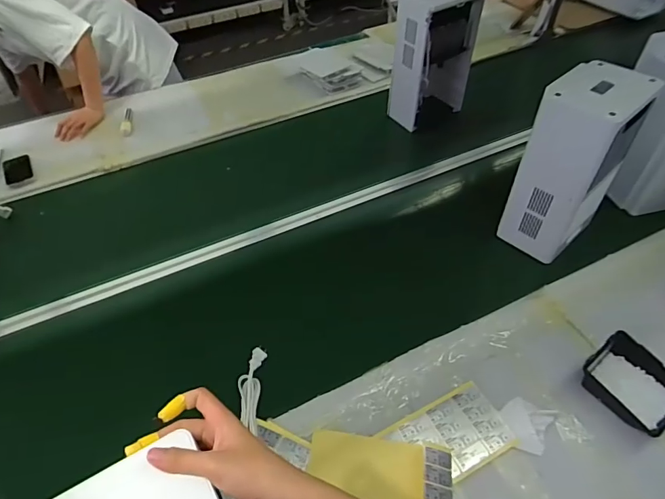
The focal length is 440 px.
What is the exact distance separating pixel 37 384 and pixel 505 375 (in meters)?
0.880

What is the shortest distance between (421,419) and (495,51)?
1.435 m

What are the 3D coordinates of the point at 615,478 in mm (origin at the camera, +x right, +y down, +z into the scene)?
(449, 363, 714)

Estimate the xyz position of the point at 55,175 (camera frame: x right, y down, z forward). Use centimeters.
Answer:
(-75.0, -20.1, 118.7)

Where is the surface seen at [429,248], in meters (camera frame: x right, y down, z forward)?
(0.237, -0.003, 1.094)

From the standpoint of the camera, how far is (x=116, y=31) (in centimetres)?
143.9

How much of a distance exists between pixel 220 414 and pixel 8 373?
704 millimetres

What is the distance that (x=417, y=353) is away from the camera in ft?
2.691

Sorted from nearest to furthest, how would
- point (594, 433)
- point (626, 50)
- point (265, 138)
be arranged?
point (594, 433) → point (626, 50) → point (265, 138)

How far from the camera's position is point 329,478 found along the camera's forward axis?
2.266 feet

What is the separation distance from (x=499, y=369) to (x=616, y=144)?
44.1 cm

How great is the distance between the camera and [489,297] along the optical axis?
3.462 ft

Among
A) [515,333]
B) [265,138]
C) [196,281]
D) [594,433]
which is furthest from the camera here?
[265,138]

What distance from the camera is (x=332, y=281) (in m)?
1.076

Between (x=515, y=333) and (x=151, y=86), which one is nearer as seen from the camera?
(x=515, y=333)

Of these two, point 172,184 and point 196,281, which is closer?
point 196,281

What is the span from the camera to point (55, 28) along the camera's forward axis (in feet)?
4.115

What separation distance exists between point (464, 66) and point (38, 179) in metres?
1.218

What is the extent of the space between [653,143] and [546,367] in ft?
1.912

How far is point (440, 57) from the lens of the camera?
1.256m

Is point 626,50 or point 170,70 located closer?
point 626,50

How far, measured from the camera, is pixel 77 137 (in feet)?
4.313

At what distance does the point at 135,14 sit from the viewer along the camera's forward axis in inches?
57.23
